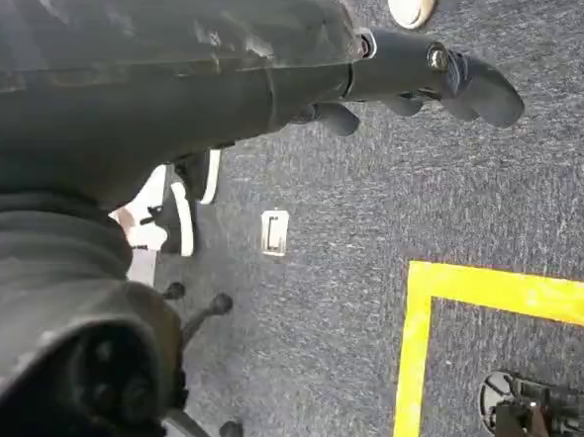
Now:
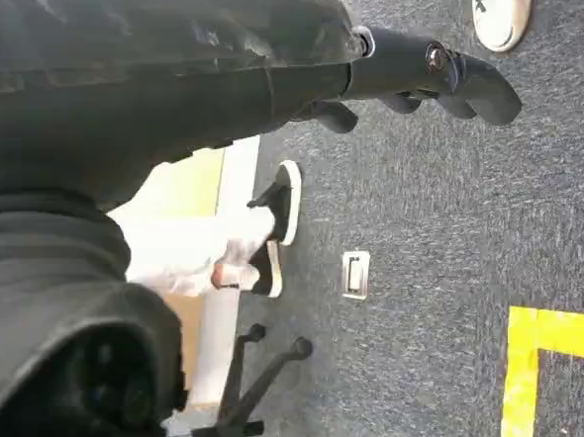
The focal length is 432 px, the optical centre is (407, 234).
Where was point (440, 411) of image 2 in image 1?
[350, 354]
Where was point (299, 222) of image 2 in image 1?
[219, 182]
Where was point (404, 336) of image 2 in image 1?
[319, 289]
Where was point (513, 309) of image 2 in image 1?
[412, 263]
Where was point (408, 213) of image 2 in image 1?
[324, 175]
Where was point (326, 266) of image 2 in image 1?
[246, 225]
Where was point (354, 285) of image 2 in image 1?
[274, 243]
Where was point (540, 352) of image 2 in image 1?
[433, 299]
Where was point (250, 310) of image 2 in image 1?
[168, 270]
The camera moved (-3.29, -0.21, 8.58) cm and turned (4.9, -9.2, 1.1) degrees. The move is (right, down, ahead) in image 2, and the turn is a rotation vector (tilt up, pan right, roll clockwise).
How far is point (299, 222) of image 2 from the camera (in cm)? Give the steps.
In image 1: (219, 182)
Lens distortion: small
With the camera's turn undone = (219, 182) rotated by (-4.9, 9.2, -1.1) degrees = (297, 224)
Parallax in x = 297 - 299 = -2 px, too small to triangulate
Estimated depth ≈ 134.0 cm
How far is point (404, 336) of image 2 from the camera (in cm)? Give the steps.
In image 1: (319, 289)
Lens distortion: small
With the camera's turn undone = (319, 289) rotated by (-4.9, 9.2, -1.1) degrees = (390, 327)
Parallax in x = 390 - 404 = -14 px
Pixels from centre = 390 - 407 = -17 px
Depth = (focal length × move right - pixels from centre × move ahead) / parallax = (432 × (-3.29) - (-17) × 8.58) / (-14) = (-1421.28 - (-145.86)) / (-14) = -1275.42 / (-14) = 91.1 cm
